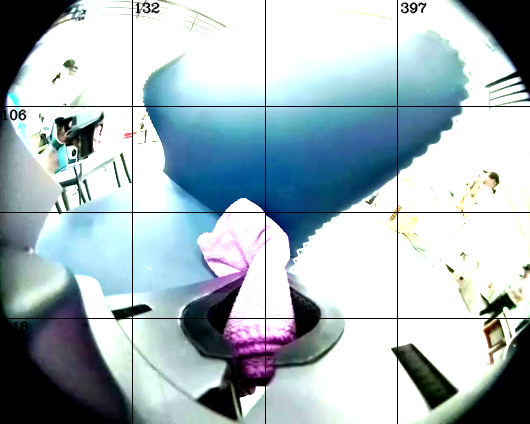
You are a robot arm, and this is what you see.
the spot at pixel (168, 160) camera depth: 208 mm
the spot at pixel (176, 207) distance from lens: 171 mm
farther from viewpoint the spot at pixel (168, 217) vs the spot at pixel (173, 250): the spot at pixel (168, 217)
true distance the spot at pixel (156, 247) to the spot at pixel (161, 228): 29 mm
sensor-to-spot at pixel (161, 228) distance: 136 mm
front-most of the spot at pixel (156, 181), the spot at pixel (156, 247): the spot at pixel (156, 247)
